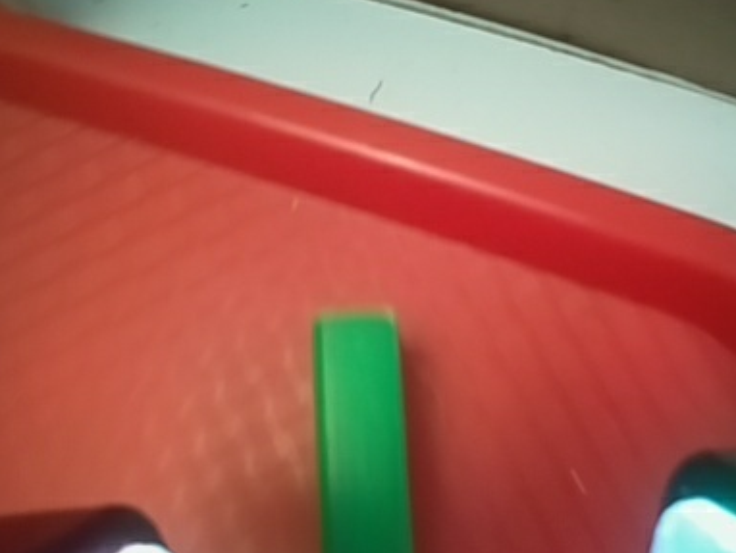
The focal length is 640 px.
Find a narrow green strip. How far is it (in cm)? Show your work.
Pixel: (368, 498)
Edges: (321, 506), (410, 501)
Size in the image = √((410 − 321)² + (506 − 501)²) = 89 px
True size ≈ 1.4 cm
Depth = focal length × true size / size in the image = 640 × 1.4 / 89 = 10.1 cm
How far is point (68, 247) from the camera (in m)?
0.140
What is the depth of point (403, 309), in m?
0.139
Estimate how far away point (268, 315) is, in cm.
13.8
